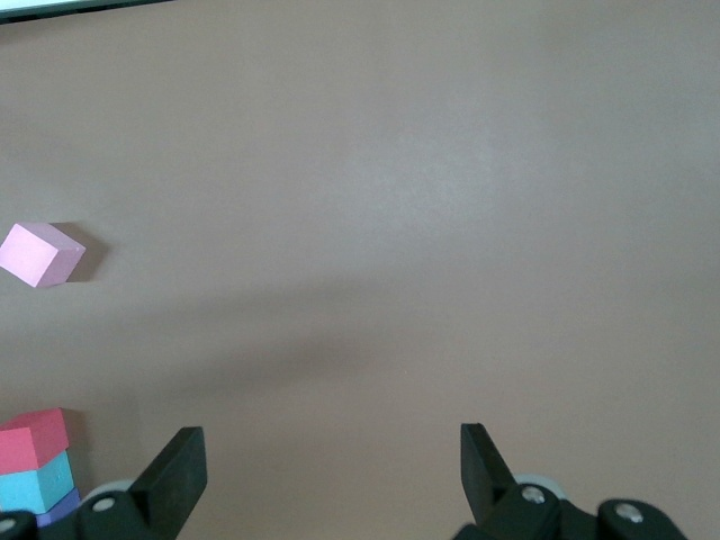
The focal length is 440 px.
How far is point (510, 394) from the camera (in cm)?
62.6
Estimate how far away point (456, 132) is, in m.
0.593
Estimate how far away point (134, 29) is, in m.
0.579
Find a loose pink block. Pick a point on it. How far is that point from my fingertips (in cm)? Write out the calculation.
Where the fingertips would meet: pixel (333, 430), depth ≈ 16.4 cm
Loose pink block: pixel (39, 254), depth ≈ 54.7 cm
Forward = object depth − fingertip depth = 54.7 − 16.4 = 38.3 cm
Right of the fingertips ≈ -39.8 cm
Down from the fingertips ≈ -8.1 cm
Distance = √(forward² + right² + down²) = √(38.3² + (-39.8)² + (-8.1)²) = 55.8 cm
